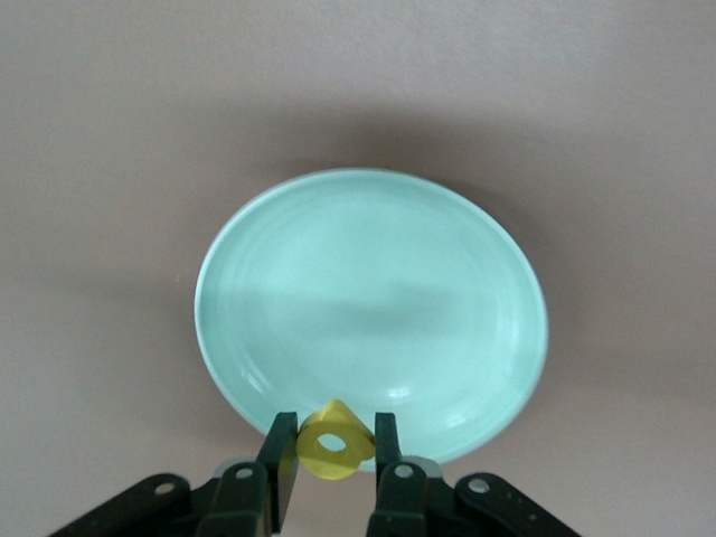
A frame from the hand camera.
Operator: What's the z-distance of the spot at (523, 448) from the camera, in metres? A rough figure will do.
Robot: 0.30
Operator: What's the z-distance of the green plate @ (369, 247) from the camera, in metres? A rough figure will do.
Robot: 0.24
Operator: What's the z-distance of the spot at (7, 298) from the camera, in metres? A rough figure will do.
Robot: 0.29
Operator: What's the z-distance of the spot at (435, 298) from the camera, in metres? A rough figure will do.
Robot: 0.25
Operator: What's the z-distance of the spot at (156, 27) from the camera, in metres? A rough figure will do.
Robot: 0.21
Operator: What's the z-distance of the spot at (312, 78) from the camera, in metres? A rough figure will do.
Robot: 0.21
